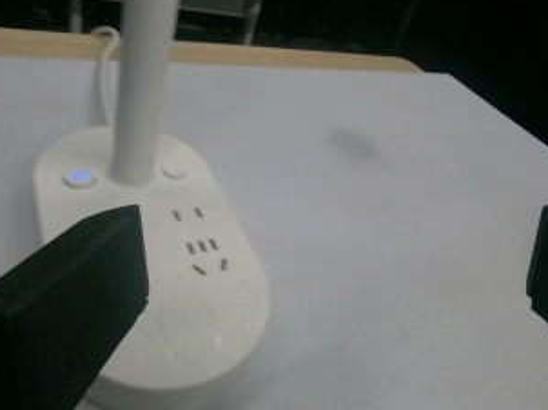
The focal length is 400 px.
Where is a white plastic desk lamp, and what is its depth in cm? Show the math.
Pixel: (118, 165)
Edge pixels: (40, 224), (213, 176)
Apparent size = √((213 − 40)² + (224 − 176)²) = 180 px
Physical size ≈ 9.7 cm
Depth = focal length × physical size / apparent size = 400 × 9.7 / 180 = 21.6 cm
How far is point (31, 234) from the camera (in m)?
0.22
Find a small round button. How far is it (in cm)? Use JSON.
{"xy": [78, 178], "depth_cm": 21.4}
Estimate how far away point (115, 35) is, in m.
0.42
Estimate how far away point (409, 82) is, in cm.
60.8
